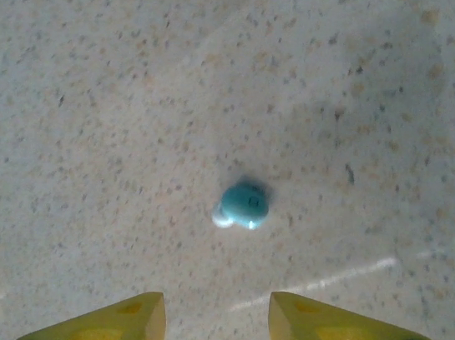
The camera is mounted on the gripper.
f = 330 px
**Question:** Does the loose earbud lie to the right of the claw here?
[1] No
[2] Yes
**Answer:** [2]

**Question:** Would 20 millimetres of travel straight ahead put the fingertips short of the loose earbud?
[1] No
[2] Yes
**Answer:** [2]

